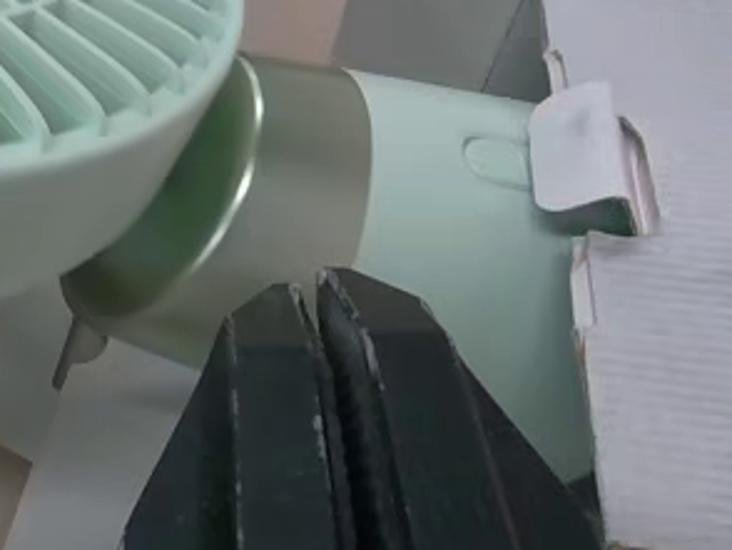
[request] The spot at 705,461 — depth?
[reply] The spot at 705,461 sits about 107 mm away.
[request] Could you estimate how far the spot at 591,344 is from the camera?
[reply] It's roughly 115 mm from the lens.
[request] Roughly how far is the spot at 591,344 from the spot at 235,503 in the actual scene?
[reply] Roughly 62 mm.
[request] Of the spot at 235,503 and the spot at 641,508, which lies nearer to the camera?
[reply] The nearer one is the spot at 235,503.
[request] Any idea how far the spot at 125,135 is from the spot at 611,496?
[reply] About 63 mm, straight-line.
